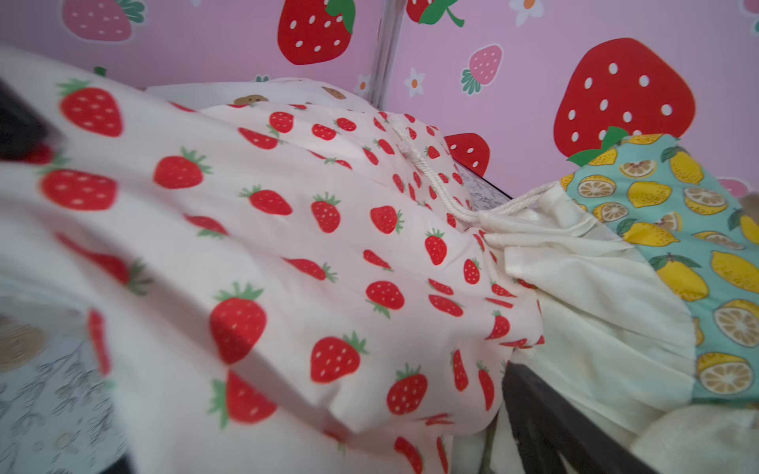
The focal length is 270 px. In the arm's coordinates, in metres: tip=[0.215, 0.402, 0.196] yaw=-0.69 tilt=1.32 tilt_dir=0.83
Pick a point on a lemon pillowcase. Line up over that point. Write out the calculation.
Lemon pillowcase: pixel (644, 188)
Spot straight below the gripper: (376, 389)
Offset right in the picture ≈ 0.172 m
Offset up in the picture ≈ 0.116 m
Picture right, in the arm's axes = (cos(yaw), sin(yaw)) = (cos(-0.69), sin(-0.69)) = (0.771, -0.637)
Picture up, in the arm's axes = (-sin(yaw), cos(yaw)) = (0.637, 0.771)
Move = offset right * picture right + offset up * picture up = 0.172 * (0.771, -0.637) + 0.116 * (0.637, 0.771) = (0.207, -0.020) m
Target = tip + move = (0.215, 0.402) + (0.207, -0.020) = (0.422, 0.382) m
Length of the move = sqrt(0.207^2 + (-0.020)^2) = 0.208 m
Lined up already (within 0.02 m)? 0.208 >= 0.02, so no
